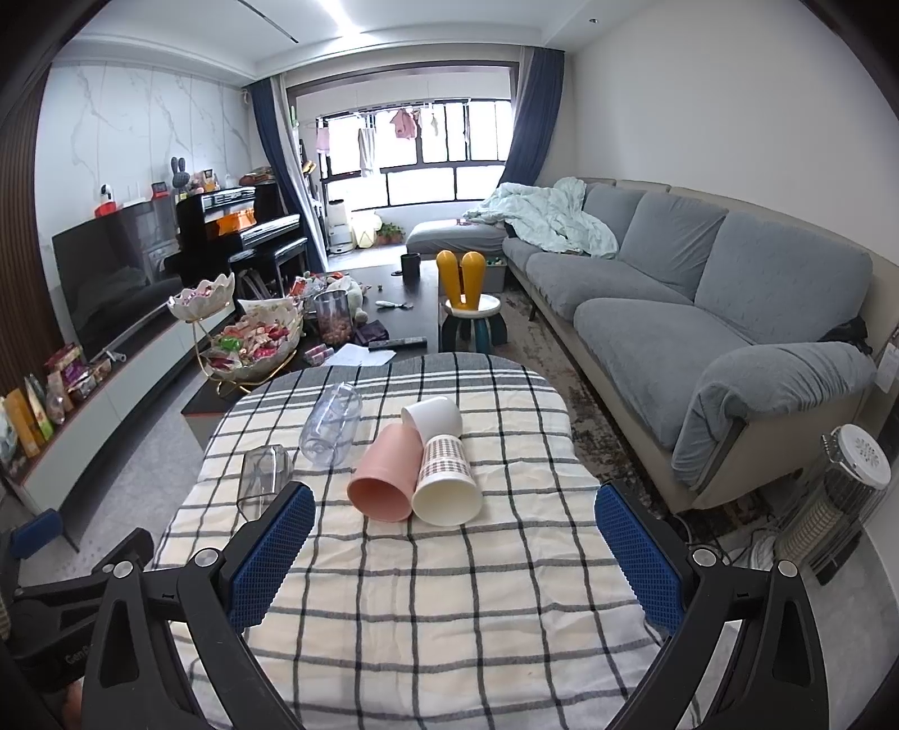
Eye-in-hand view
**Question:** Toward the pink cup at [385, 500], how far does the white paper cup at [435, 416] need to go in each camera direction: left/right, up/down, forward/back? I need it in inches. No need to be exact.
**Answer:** 2 in left; 4 in down; 2 in back.

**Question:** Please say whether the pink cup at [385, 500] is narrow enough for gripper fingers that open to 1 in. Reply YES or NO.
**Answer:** NO.

